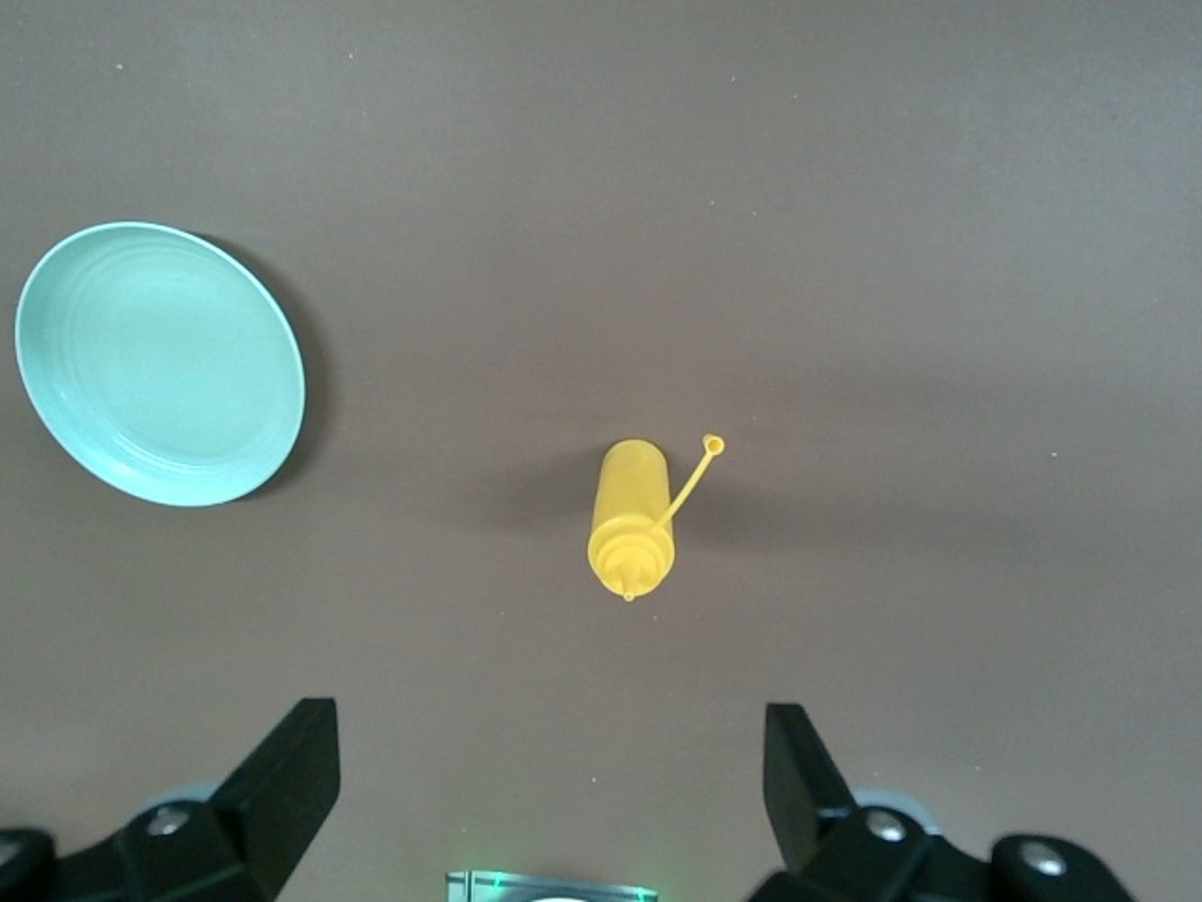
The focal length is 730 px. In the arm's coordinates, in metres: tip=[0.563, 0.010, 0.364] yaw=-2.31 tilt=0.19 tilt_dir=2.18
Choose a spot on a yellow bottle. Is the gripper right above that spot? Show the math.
Yellow bottle: at (631, 549)
Where the gripper would land: (606, 381)
Gap right in the picture ≈ 0.017 m
Gap up in the picture ≈ -0.056 m
Picture right, in the arm's axes = (cos(yaw), sin(yaw)) = (cos(-2.31), sin(-2.31)) = (-0.674, -0.739)
Picture up, in the arm's axes = (-sin(yaw), cos(yaw)) = (0.739, -0.674)
Move = gap right × picture right + gap up × picture up = 0.017 × (-0.674, -0.739) + (-0.056) × (0.739, -0.674) = (-0.053, 0.025) m
New position = tip + move = (0.563, 0.010) + (-0.053, 0.025) = (0.510, 0.035) m
Distance to move = √((-0.053)² + 0.025²) = 0.059 m
Lined up (within 0.02 m)? 0.059 ≥ 0.02, so no
